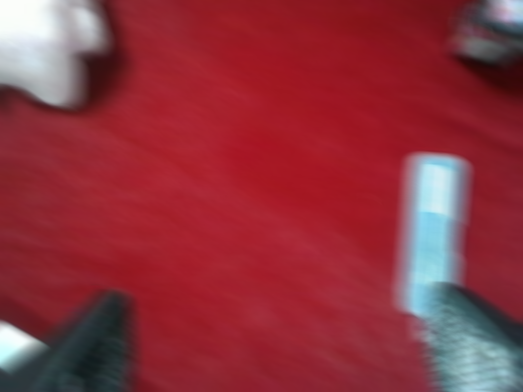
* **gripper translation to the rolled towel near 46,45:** 15.7 centimeters left, 4.0 centimeters up and 27.4 centimeters forward
